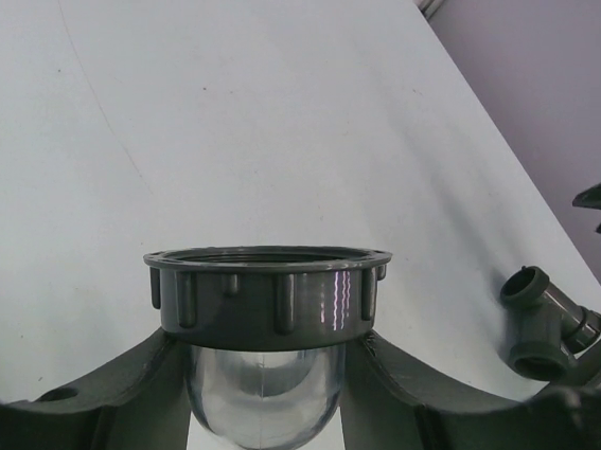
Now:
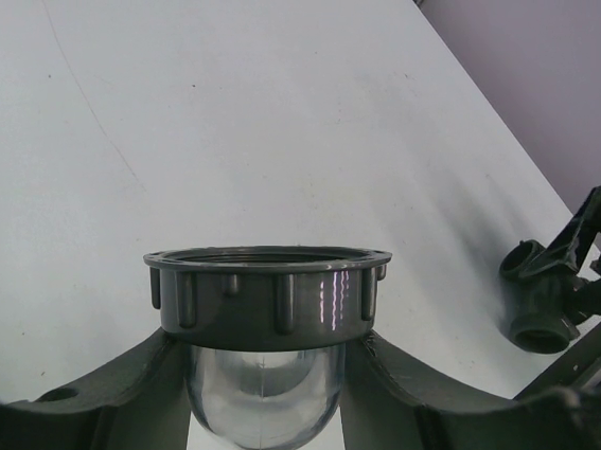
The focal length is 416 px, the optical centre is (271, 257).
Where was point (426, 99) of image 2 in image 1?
[433, 115]
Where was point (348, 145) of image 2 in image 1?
[355, 157]
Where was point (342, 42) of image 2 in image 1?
[354, 54]
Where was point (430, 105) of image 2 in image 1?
[437, 122]
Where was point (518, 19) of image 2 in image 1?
[527, 42]
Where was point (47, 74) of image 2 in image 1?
[58, 69]
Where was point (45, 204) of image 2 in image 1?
[49, 202]
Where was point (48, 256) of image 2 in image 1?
[50, 255]
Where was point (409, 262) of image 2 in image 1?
[411, 278]
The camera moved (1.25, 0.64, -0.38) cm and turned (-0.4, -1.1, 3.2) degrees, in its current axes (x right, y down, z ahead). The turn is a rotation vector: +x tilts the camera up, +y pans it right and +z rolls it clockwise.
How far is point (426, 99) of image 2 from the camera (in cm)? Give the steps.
Match in image 1: (433, 115)
Lens distortion: small
Without the rotation = (433, 115) rotated by (0.4, 1.1, -3.2) degrees = (434, 102)
Parallax in x = 434 - 426 = 8 px, too small to triangulate
Depth ≈ 65.4 cm
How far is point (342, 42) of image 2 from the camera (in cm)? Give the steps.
Match in image 1: (354, 54)
Lens distortion: small
Without the rotation = (354, 54) rotated by (0.4, 1.1, -3.2) degrees = (351, 45)
Parallax in x = 351 - 342 = 9 px, too small to triangulate
Depth ≈ 63.3 cm
